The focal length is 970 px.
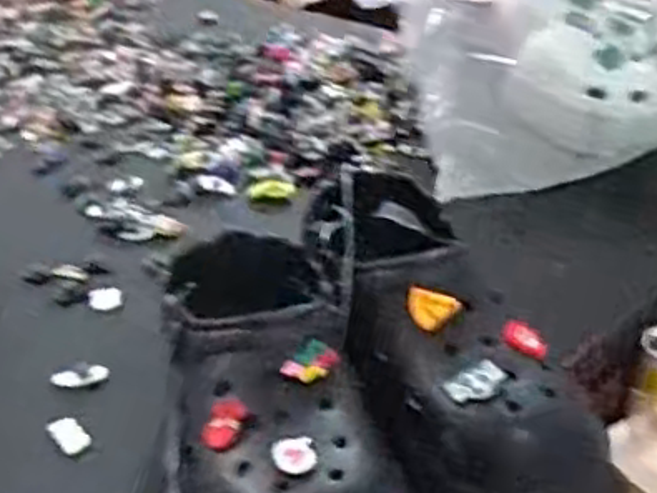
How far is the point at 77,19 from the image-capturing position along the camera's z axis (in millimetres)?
1329

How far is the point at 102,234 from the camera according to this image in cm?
79.0

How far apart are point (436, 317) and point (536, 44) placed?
0.392 meters

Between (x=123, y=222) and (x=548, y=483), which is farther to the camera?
(x=123, y=222)

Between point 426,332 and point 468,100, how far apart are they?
0.330m

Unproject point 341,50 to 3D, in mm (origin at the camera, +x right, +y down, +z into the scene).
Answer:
(14, -215, 1078)

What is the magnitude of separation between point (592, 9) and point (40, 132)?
54.3 cm

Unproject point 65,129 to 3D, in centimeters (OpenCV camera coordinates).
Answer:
(-26.8, -11.9, 98.6)

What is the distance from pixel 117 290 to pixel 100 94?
0.418 metres

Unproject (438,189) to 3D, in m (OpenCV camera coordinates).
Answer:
(0.086, -0.045, 0.764)

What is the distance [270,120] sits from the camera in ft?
3.146

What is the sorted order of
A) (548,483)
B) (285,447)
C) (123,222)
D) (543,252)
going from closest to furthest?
(285,447)
(548,483)
(543,252)
(123,222)

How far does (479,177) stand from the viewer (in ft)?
2.519

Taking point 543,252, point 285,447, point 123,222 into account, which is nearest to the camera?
point 285,447

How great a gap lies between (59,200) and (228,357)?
40.8 centimetres

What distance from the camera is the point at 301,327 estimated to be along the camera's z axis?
50.2 cm

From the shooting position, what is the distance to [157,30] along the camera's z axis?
1.266m

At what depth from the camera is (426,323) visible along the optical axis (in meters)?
0.505

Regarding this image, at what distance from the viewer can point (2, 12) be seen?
1.338 metres

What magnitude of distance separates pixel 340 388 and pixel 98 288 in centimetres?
30.4

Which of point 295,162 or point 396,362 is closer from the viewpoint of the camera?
point 396,362

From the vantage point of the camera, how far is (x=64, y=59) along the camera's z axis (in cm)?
115.9

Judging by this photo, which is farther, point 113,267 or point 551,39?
point 551,39
